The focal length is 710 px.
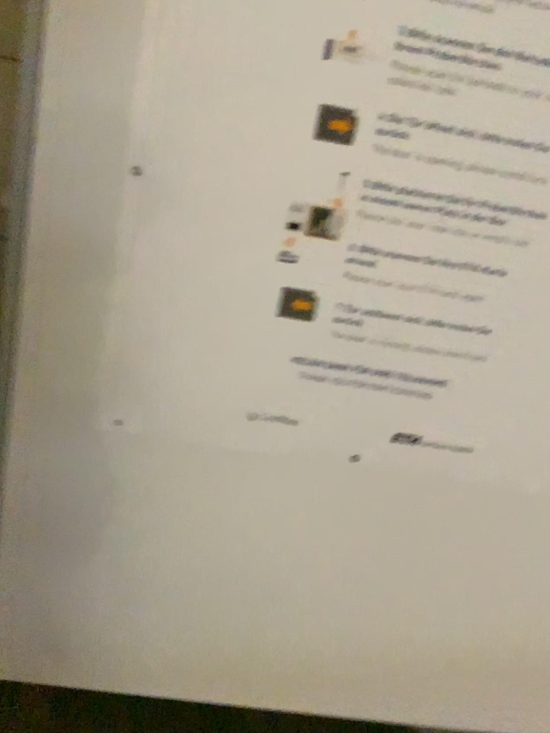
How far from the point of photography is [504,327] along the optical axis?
1209 millimetres

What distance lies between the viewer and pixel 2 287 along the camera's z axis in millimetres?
1139

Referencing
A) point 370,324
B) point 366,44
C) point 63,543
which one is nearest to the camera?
point 366,44

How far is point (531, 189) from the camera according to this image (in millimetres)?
1149

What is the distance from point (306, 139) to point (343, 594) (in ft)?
2.71

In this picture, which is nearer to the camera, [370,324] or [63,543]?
[370,324]

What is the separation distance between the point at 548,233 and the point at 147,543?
878 mm

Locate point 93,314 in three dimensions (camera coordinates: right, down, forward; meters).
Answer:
(-0.30, -0.09, 1.16)

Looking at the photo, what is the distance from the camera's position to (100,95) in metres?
1.06

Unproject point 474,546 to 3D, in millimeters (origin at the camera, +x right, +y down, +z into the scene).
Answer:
(372, 337, 1344)

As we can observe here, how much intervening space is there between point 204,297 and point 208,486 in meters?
0.34

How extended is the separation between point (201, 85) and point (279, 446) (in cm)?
60

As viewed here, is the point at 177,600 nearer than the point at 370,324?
No

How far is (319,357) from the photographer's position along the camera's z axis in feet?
3.93

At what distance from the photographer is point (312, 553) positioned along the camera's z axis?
132cm

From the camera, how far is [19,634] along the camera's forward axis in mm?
1340

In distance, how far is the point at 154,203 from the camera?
1103mm

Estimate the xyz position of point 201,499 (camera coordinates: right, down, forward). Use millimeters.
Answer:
(-131, 238, 1275)

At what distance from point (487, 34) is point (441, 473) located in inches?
28.4

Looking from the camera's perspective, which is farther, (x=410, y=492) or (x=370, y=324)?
(x=410, y=492)

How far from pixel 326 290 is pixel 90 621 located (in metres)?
0.76

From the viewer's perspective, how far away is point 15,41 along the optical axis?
1.53 meters

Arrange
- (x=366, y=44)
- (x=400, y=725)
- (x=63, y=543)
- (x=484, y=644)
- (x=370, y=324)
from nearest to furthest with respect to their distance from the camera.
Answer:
(x=366, y=44)
(x=370, y=324)
(x=63, y=543)
(x=484, y=644)
(x=400, y=725)
